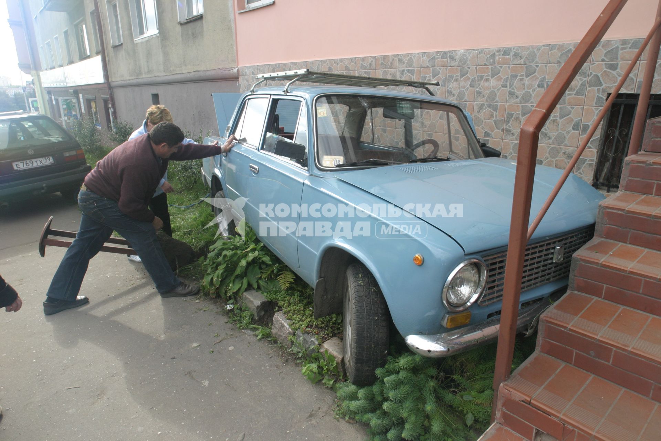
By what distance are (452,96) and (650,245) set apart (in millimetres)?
3645

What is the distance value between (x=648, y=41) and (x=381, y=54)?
166 inches

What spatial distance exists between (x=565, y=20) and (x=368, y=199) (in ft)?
11.9

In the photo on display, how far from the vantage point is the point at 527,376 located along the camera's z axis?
2.00 m

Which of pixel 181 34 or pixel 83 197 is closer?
pixel 83 197

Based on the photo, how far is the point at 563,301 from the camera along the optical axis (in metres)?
2.29

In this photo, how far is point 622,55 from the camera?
404cm

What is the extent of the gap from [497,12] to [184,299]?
486 cm

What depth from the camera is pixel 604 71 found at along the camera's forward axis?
4.19 metres

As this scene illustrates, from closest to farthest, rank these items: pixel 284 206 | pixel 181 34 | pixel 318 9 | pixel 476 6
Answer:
pixel 284 206
pixel 476 6
pixel 318 9
pixel 181 34

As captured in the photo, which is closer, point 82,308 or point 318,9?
point 82,308

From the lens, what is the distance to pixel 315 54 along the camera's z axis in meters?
7.64

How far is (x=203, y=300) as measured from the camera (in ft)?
13.3

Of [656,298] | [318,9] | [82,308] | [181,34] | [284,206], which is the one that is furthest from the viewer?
[181,34]

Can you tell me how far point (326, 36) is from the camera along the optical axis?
7289mm

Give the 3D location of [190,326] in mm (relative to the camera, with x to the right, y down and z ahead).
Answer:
(-1235, 936, 3584)

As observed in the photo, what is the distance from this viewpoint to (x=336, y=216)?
2.60 m

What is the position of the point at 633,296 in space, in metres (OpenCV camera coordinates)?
(1.63, 0.41, 2.18)

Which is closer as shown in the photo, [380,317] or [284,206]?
[380,317]

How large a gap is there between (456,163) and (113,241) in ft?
11.4

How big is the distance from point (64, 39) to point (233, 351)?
24.9 meters

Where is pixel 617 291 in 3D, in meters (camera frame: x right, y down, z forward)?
(1.59, 0.39, 2.24)

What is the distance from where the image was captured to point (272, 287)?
12.4 ft
